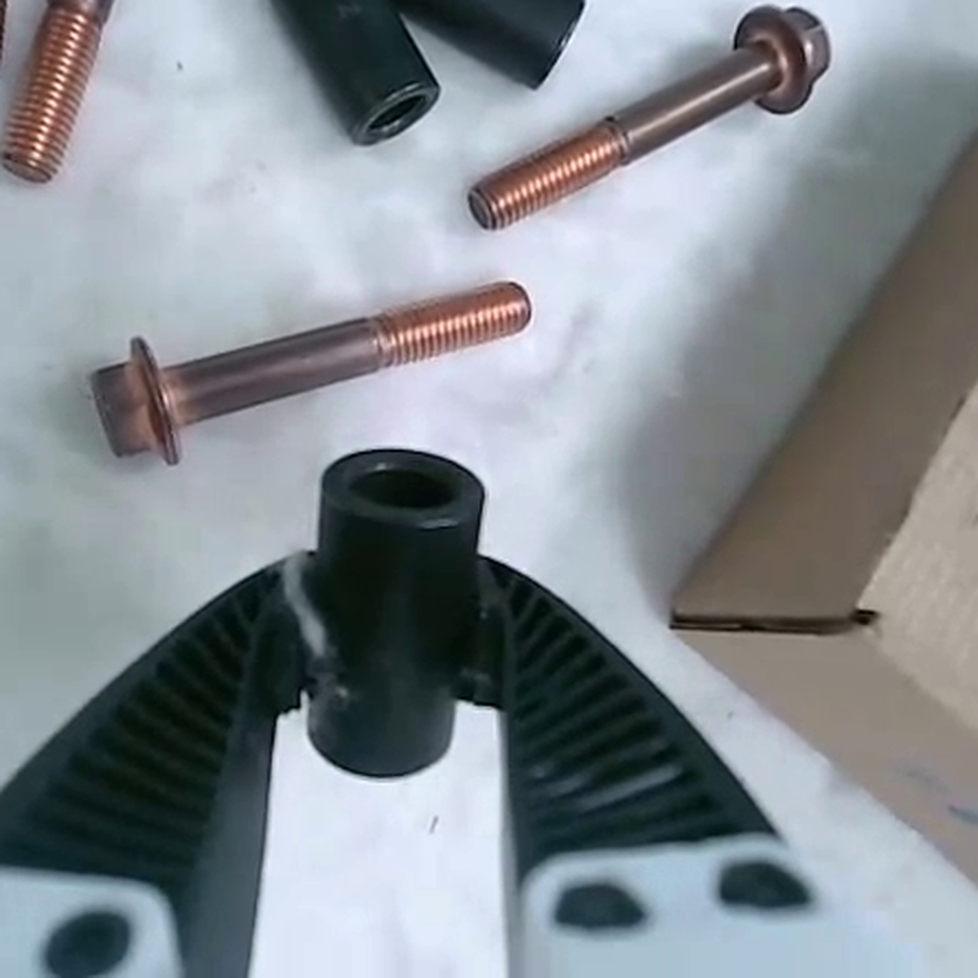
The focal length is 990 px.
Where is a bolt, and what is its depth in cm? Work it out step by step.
Location: (781, 55)
Edge pixels: (510, 225), (824, 28)
Apparent span = √((824 - 510)² + (225 - 28)²) = 371 px
Physical span ≈ 6.9 cm
Distance = focal length × physical span / apparent span = 990 × 6.9 / 371 = 18.4 cm
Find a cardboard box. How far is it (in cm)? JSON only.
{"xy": [913, 457], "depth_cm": 14.7}
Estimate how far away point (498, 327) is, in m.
0.173
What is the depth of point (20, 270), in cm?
16.4
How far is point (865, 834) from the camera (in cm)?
18.2
